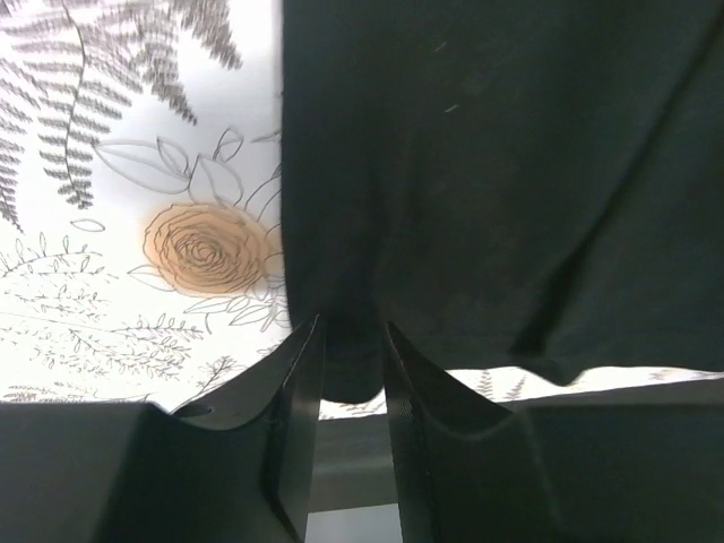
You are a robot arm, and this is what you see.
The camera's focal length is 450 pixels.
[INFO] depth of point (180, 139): 118 millimeters.
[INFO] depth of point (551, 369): 197 millimeters.
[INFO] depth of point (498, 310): 173 millimeters.
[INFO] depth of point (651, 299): 174 millimeters.
